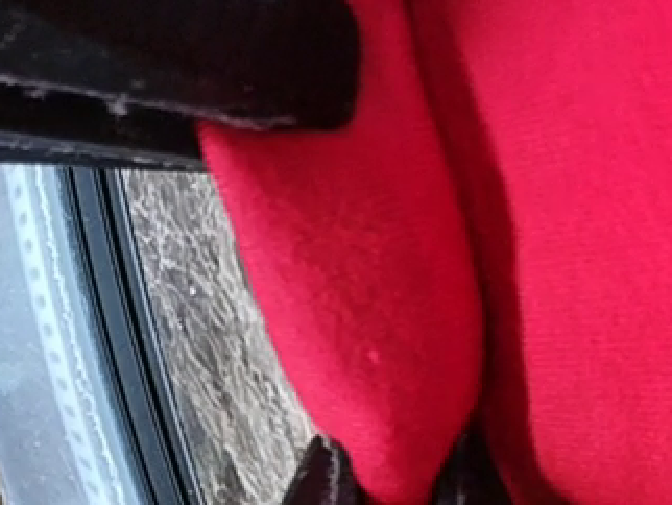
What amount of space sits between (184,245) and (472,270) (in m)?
0.092

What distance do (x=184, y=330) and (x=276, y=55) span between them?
11.1cm

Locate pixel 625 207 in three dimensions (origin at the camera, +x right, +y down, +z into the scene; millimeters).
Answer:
(27, -4, 64)

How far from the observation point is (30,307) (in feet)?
0.922

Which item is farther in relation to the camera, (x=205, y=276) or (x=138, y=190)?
(x=138, y=190)

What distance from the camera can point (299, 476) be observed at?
70mm

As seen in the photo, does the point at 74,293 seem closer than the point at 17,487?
Yes

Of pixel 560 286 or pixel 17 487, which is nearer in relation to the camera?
pixel 560 286

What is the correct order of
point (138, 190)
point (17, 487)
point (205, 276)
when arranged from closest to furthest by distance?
point (205, 276)
point (138, 190)
point (17, 487)

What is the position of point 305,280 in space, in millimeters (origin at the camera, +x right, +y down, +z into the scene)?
(-3, 3, 73)

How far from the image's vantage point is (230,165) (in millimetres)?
72

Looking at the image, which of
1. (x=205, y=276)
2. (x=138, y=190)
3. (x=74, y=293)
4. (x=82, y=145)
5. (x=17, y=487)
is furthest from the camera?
(x=17, y=487)

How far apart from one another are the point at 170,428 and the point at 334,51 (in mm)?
142

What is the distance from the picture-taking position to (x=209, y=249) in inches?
5.69

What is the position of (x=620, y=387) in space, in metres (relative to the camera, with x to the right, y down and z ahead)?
(0.028, 0.014, 0.067)

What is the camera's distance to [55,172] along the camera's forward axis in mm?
222

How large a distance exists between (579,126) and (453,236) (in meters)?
0.018

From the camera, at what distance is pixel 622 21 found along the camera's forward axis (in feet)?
0.197

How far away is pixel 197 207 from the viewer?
14.5 cm

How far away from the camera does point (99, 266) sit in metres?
0.205

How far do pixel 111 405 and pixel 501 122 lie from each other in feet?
0.628

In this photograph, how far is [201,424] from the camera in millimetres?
170
